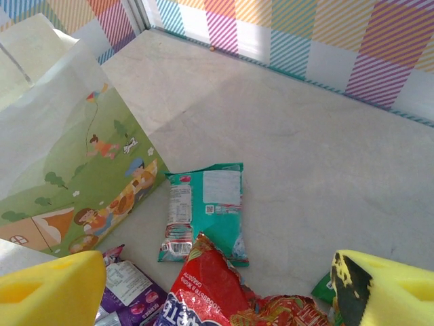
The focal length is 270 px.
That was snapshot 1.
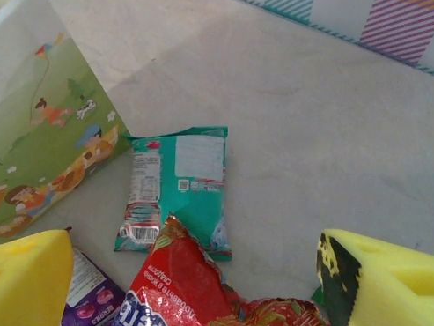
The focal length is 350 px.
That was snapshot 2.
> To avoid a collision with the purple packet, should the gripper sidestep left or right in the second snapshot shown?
right
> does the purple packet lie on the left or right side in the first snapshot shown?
left
